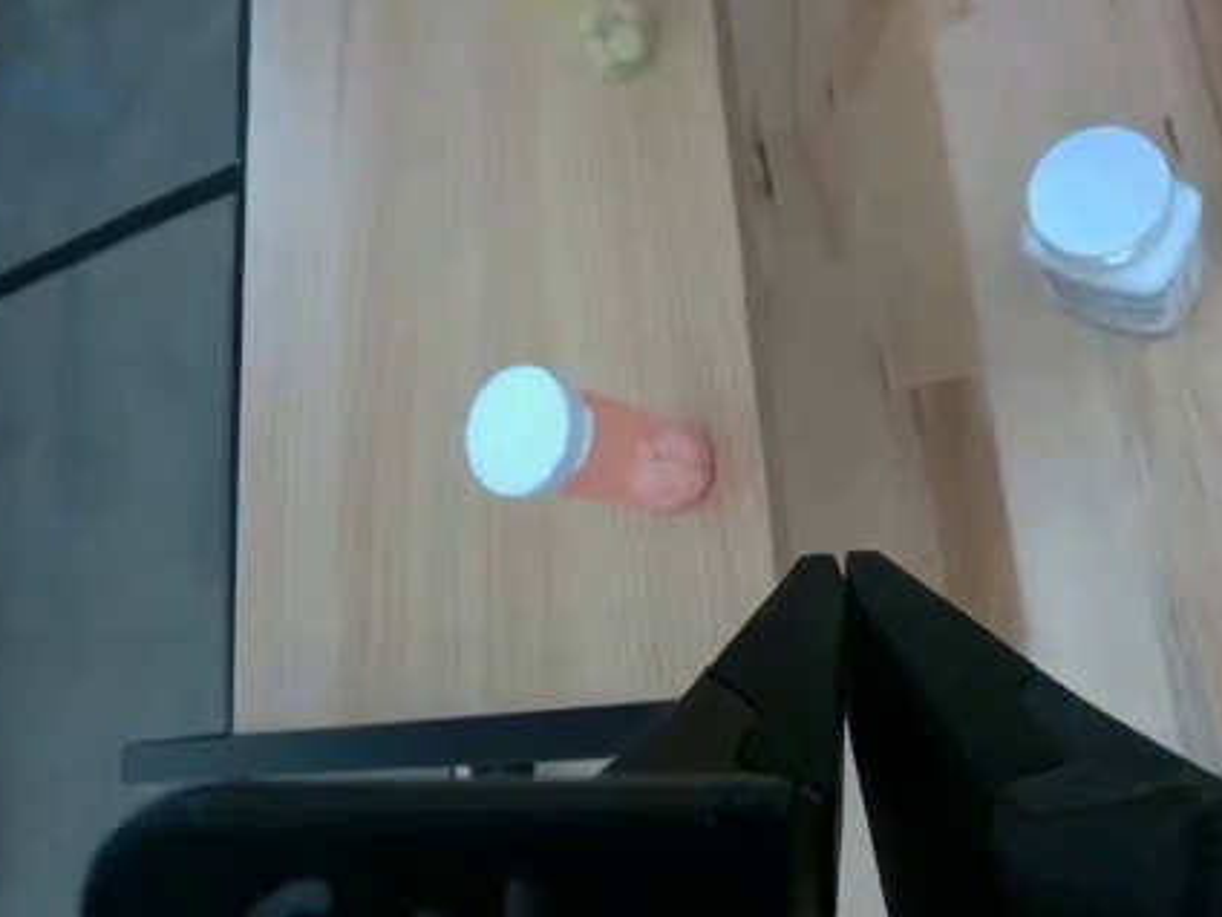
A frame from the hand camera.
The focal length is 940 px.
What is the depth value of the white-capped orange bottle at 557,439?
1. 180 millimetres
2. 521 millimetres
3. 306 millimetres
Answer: 1.
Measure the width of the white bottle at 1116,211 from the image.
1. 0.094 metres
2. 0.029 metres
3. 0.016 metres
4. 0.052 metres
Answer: 4.
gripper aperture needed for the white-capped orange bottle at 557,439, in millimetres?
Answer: 21 millimetres
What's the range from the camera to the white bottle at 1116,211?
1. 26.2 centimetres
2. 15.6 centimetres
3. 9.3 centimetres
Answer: 1.
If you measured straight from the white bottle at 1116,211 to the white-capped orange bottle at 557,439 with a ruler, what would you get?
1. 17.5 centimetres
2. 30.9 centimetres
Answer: 1.
